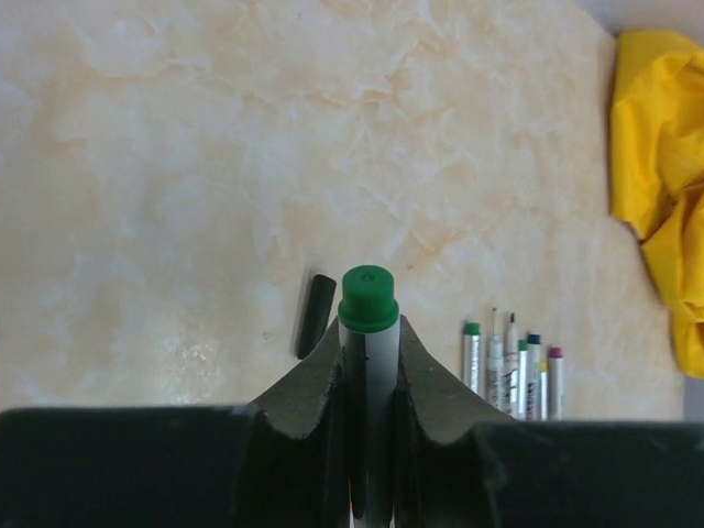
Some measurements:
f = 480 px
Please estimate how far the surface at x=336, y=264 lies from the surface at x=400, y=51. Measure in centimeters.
13.6 cm

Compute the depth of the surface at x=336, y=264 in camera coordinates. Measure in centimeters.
24.9 cm

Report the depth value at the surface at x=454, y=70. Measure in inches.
12.3 in

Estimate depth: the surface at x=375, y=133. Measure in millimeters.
268 mm

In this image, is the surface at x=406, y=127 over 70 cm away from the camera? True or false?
False

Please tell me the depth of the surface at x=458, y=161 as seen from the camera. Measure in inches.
12.4 in

